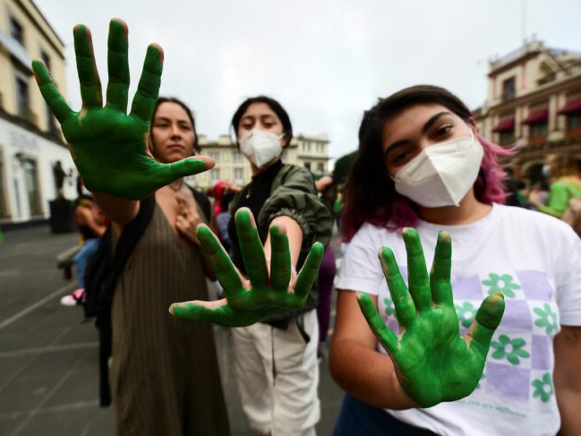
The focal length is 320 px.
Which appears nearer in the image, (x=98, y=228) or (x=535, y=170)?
(x=98, y=228)

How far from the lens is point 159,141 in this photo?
1.33 m

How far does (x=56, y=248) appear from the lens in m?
8.26

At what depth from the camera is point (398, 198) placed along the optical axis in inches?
45.8

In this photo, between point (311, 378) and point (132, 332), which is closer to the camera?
point (132, 332)

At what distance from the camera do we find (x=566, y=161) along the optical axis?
3276 mm

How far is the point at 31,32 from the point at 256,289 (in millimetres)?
20496

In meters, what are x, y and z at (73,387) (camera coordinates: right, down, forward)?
(-1.45, 1.13, 2.14)

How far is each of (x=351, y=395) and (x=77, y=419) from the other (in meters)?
1.81

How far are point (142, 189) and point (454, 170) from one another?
88cm

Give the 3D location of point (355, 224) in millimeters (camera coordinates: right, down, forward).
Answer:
(253, 24, 1226)

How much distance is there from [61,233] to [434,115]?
13771mm

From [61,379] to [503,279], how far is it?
9.04ft

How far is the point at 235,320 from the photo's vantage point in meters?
0.60

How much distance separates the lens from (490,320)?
0.56 m

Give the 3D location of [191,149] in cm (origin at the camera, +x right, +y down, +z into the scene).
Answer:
(-44, -30, 141)

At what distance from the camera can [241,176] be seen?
36.3 m

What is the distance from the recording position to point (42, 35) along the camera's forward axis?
1587 cm

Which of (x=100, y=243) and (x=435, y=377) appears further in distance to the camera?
(x=100, y=243)

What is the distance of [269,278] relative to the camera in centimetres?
59

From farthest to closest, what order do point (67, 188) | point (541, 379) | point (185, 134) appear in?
point (67, 188), point (185, 134), point (541, 379)

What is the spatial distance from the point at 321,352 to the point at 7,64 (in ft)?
55.0

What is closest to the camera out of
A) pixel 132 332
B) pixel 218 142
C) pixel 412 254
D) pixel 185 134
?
pixel 412 254
